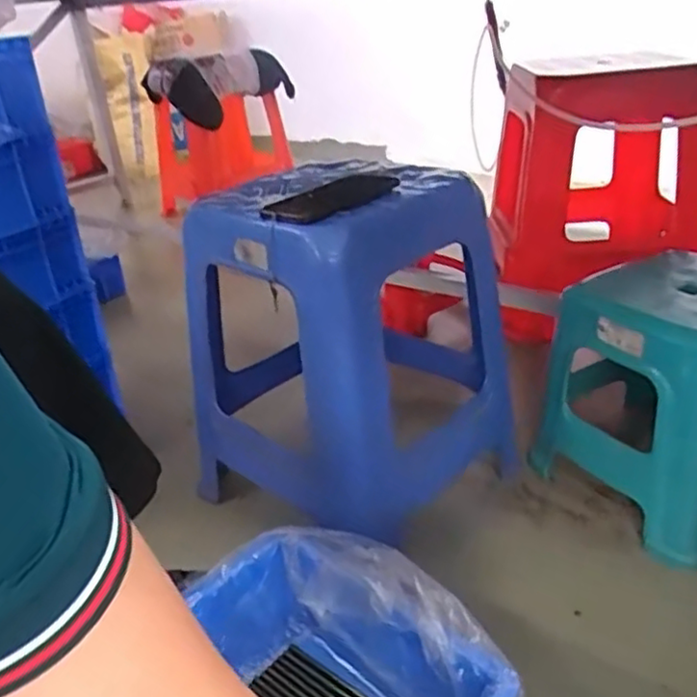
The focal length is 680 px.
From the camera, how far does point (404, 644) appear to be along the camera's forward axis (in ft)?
2.049

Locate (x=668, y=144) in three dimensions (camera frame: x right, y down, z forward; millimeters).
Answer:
(595, -379, 1256)

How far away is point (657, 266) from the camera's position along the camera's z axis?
865 millimetres

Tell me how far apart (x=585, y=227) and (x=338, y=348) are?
1.007 metres

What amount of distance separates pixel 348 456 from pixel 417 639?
0.228 metres

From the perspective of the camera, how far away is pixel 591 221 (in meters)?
1.513

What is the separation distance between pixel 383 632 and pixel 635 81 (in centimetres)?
98.9

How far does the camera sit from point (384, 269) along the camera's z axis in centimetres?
69.9

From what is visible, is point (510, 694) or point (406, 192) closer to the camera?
point (510, 694)

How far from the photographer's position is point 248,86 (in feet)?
7.475

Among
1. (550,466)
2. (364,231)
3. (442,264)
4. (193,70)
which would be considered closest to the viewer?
(364,231)

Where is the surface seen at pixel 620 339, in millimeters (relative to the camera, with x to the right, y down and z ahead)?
(311, -10, 772)

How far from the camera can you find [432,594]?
62.5 centimetres

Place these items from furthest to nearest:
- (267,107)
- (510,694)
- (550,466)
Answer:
(267,107), (550,466), (510,694)

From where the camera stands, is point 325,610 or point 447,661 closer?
point 447,661

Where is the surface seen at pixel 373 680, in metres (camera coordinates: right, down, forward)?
(0.024, 0.331, 0.674)

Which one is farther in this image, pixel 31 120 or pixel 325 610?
pixel 31 120

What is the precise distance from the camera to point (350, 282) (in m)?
0.691

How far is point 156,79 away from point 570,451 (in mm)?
1899

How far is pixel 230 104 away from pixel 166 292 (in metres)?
1.028

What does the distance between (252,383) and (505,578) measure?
46.4cm

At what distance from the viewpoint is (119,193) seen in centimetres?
260.1

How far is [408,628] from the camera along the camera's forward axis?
61.3 cm
